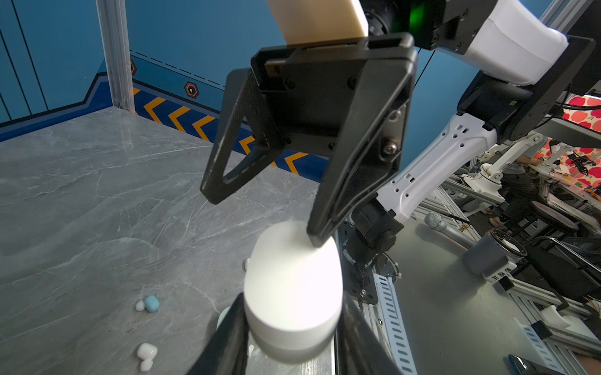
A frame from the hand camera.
the spot at (99, 151) z-depth: 48.2cm.
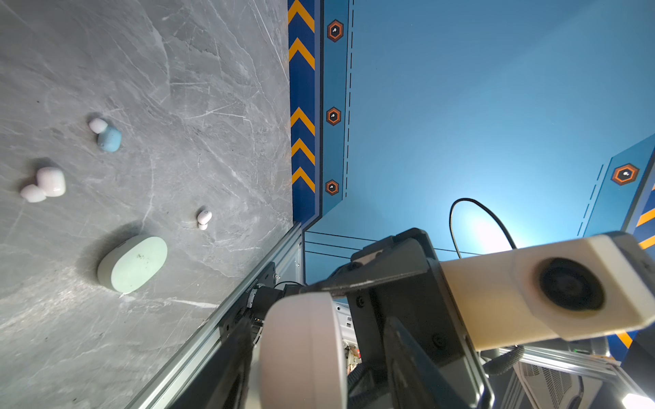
the spot at (153, 348) z-depth: 28.3cm.
